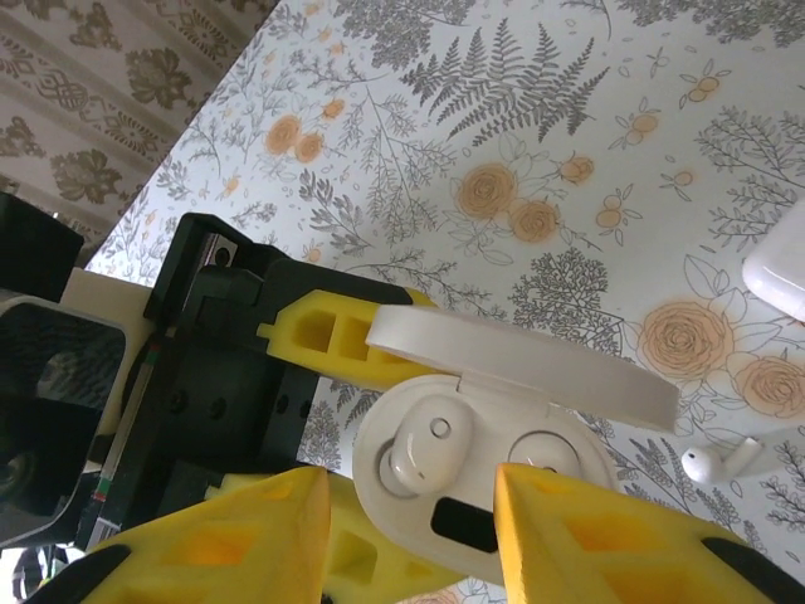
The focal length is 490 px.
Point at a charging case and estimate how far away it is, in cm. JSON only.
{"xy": [512, 374], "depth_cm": 7.7}
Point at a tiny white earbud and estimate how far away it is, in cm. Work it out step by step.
Location: (541, 449)
Opposite edges: (515, 443), (579, 459)
Span in the image = sqrt((579 - 515)**2 + (459 - 443)**2) = 66 px
Actual span ~ 1.3 cm
Distance = focal length * actual span / span in the image = 490 * 1.3 / 66 = 9.7 cm
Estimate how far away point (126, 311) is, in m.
0.130
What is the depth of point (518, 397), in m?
0.105
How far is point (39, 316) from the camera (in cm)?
7.9
